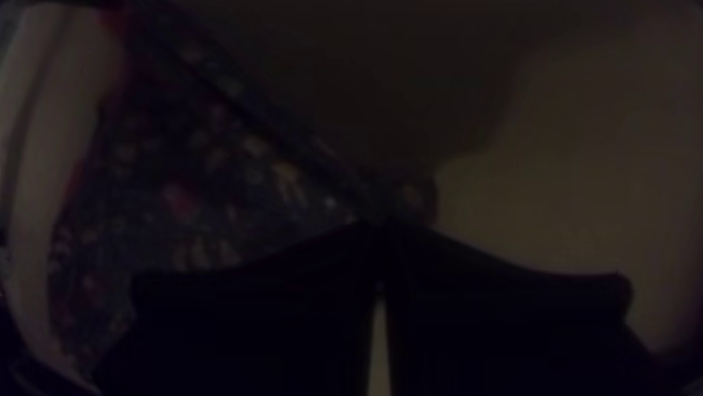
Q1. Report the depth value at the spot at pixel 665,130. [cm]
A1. roughly 14.9 cm

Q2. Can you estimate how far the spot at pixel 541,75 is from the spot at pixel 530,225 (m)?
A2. roughly 0.085 m

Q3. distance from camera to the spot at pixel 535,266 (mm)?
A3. roughly 172 mm

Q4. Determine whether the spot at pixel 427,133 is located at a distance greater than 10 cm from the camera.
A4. yes

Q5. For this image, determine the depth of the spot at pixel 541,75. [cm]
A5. roughly 17.2 cm

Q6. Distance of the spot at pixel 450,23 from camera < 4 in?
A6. no

